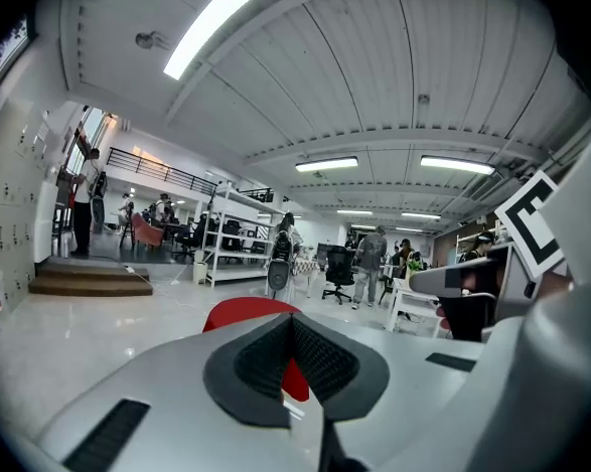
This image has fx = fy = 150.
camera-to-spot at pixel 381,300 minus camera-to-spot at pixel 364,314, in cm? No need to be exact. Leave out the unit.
61
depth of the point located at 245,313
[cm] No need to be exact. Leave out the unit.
69
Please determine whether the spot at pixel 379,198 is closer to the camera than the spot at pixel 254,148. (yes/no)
No
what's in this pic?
A wide-angle view from a gripper camera of a large indoor workspace with people, chairs, shelving and a red object just past the gripper's dark fingers.
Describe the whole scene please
It's a big, bright room with a white corrugated ceiling, long ceiling lights and a shiny pale floor. Several people are standing around in the background among office chairs, desks and a white shelf rack, with steps up to a raised area on the left. The gripper's dark jaws are in the foreground, with something red just beyond them and a black-and-white marker panel on the right.
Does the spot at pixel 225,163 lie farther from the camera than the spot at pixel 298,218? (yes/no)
No
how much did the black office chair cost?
Can't tell from a photo.
